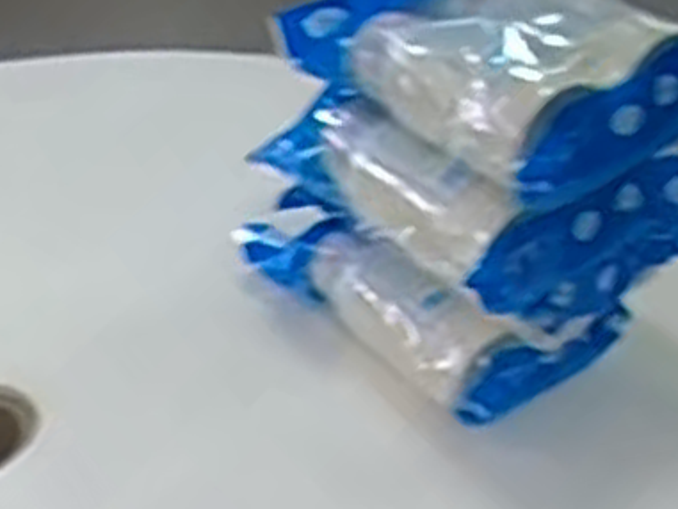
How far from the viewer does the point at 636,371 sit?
0.92 meters

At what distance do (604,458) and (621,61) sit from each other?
257 millimetres

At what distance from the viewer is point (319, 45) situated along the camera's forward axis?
86.0 cm

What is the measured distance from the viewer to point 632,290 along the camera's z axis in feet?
2.93

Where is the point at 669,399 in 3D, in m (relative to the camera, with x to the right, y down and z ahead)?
(0.232, 0.102, 0.904)

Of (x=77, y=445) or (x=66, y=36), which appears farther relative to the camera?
(x=66, y=36)

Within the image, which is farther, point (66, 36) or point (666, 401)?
point (66, 36)

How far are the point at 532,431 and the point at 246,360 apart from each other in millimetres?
197

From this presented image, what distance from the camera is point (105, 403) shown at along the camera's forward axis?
2.963ft

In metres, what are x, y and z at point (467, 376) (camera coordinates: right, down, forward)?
(0.084, 0.079, 0.846)

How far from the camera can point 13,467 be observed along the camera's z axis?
0.91 meters

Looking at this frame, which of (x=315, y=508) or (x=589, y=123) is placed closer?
(x=589, y=123)

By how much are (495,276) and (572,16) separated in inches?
6.40

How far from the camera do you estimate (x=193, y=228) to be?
3.321 feet

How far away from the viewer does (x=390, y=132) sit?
2.677 ft

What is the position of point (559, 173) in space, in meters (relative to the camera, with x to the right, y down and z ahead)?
(0.121, -0.044, 0.707)

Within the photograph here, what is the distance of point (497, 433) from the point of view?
32.75 inches

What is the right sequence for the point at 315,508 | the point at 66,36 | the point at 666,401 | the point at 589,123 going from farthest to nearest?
1. the point at 66,36
2. the point at 666,401
3. the point at 315,508
4. the point at 589,123

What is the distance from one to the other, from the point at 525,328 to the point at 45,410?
1.116 feet

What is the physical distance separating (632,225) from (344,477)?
9.50 inches

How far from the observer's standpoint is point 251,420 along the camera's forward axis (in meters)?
0.86

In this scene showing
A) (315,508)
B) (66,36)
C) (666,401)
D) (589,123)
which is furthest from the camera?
(66,36)

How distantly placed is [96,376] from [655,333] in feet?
1.29
